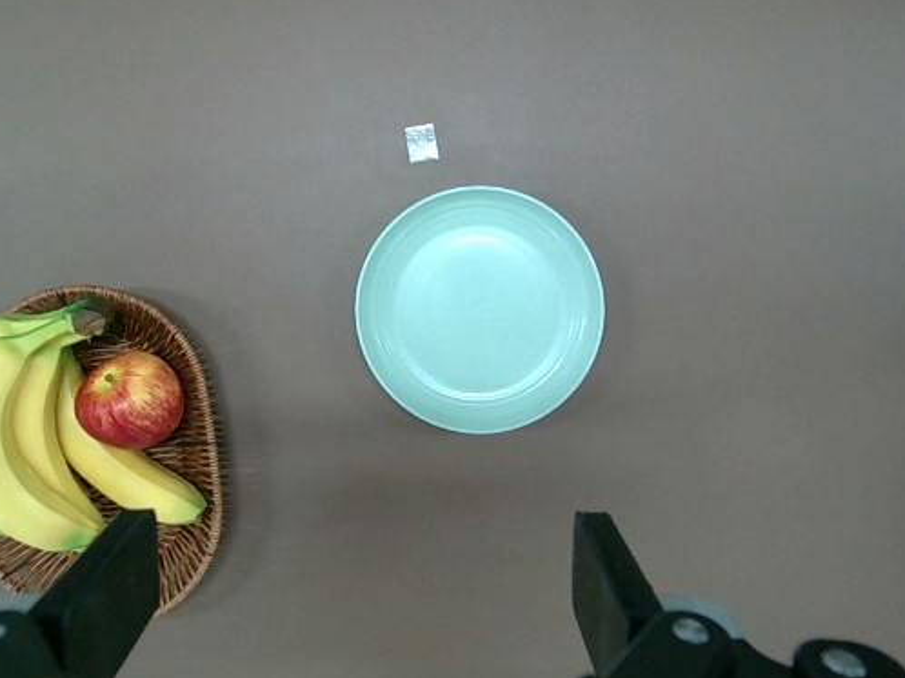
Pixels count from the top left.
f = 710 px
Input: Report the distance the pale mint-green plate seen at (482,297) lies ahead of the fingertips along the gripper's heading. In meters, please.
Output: 0.41
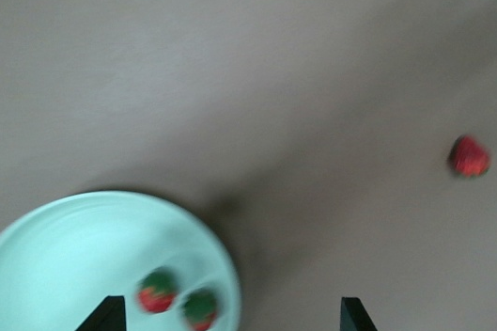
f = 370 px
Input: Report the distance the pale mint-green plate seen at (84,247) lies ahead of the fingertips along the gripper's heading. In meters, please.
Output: 0.13
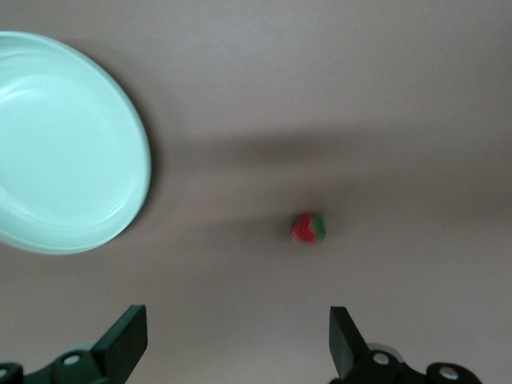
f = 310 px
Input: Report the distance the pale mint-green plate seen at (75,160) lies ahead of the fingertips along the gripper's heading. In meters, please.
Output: 0.14
